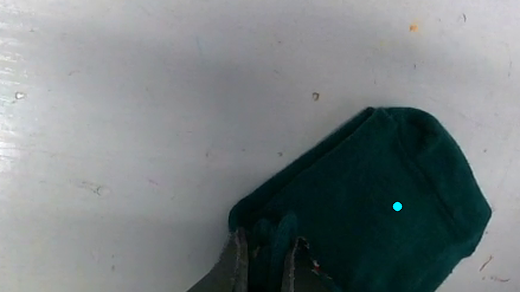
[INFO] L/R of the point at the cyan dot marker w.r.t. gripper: Right.
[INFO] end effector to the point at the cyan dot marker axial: 2.9 cm.
